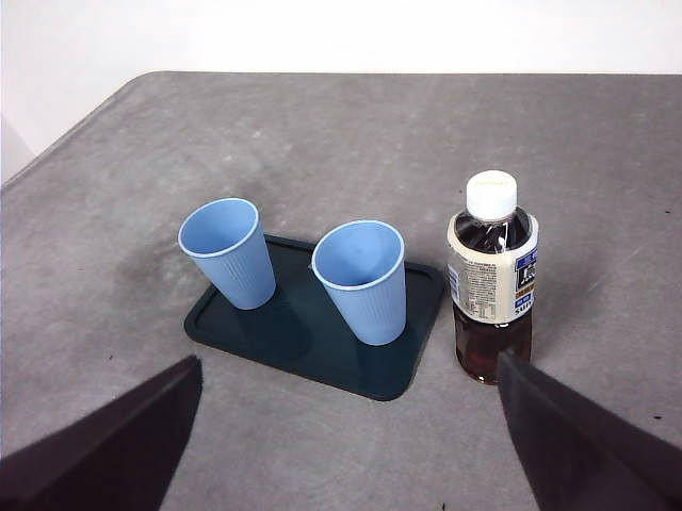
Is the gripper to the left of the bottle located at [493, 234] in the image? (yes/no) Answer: yes
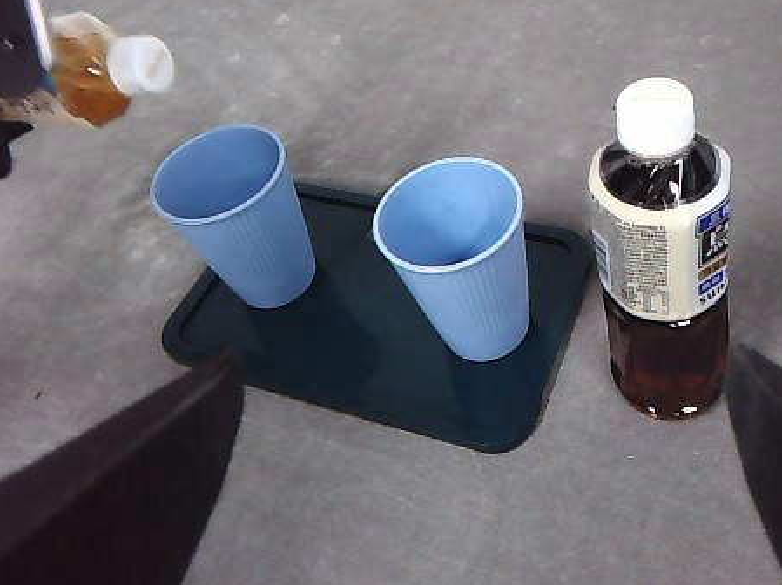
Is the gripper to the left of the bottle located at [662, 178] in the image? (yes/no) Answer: yes
